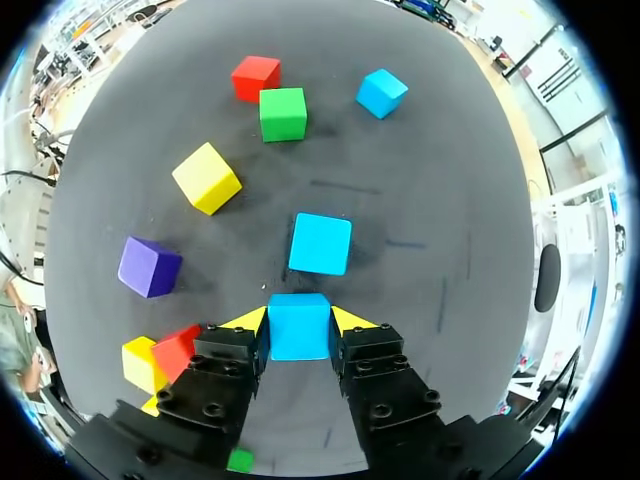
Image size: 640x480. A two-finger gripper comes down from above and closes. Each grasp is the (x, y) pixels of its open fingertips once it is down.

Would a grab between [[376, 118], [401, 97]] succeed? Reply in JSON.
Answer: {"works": true}

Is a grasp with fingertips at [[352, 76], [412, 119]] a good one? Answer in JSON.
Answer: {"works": true}

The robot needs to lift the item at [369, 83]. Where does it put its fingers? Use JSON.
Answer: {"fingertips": [[341, 102], [407, 95]]}

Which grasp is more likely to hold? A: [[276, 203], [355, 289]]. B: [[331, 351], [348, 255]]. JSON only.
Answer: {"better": "A", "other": "finger_hits_object"}

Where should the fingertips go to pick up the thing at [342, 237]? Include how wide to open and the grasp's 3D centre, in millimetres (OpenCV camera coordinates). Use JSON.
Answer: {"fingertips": [[274, 240], [356, 253]], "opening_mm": 52, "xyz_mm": [6, 9, 131]}

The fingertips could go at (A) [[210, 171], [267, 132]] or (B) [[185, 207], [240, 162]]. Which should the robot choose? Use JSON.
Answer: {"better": "B", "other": "finger_hits_object"}

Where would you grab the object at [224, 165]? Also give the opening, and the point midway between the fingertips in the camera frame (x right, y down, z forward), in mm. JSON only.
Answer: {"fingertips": [[183, 210], [241, 160]], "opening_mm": 53, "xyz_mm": [-64, -33, 131]}

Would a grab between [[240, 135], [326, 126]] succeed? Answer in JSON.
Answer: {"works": true}

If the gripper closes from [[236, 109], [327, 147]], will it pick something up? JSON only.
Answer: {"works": true}

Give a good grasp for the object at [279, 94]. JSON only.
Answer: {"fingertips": [[247, 124], [317, 119]]}

